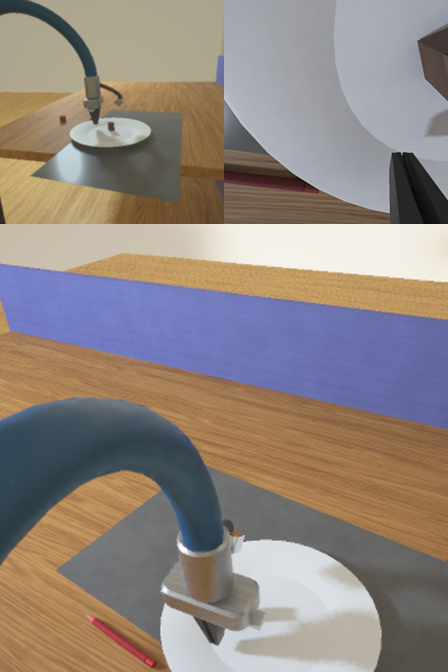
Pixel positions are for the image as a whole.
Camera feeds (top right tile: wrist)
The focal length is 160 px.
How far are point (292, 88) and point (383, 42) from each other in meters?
0.05

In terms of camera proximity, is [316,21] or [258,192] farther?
[258,192]

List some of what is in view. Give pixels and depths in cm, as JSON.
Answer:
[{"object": "pen", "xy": [256, 180], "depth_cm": 13.2}]

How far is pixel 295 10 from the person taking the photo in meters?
0.07

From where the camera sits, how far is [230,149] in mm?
126

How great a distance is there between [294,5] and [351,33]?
2.5cm

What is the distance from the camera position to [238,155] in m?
0.13

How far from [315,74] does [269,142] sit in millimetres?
49

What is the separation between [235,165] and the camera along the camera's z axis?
0.14 metres

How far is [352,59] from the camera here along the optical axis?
7.7cm

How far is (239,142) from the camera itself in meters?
0.12

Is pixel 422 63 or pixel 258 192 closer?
pixel 422 63

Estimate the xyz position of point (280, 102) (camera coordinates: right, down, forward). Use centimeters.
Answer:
(-2.8, -0.5, 8.5)

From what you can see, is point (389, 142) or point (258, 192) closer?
point (389, 142)

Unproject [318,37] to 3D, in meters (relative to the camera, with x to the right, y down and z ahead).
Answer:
(-0.008, -0.033, 0.072)

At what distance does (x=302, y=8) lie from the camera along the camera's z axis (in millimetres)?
65

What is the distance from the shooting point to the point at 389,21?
0.07m
